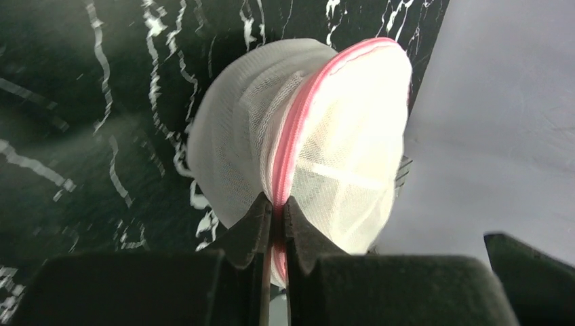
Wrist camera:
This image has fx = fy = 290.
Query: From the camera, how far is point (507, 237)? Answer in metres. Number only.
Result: 0.195
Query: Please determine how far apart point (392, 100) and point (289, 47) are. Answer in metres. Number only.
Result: 0.064
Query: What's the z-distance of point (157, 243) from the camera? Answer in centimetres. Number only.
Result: 23.6
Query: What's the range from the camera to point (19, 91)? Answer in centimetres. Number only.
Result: 13.6
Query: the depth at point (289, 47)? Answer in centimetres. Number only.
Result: 16.7
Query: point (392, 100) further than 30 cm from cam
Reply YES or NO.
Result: NO
